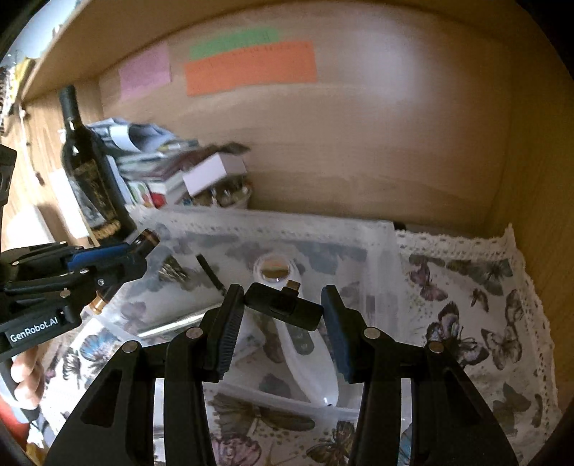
Looking through the camera, the butterfly tablecloth located at (466,305) is about 173 mm away.
In this photo, of the small black adapter located at (283,305) and pixel (371,197), the more distant one is pixel (371,197).
Between pixel (335,405) and pixel (310,170), the greater distance from the camera belongs to pixel (310,170).
The real-world distance between the butterfly tablecloth located at (466,305) and the small black adapter located at (283,305) is approximately 216 mm.
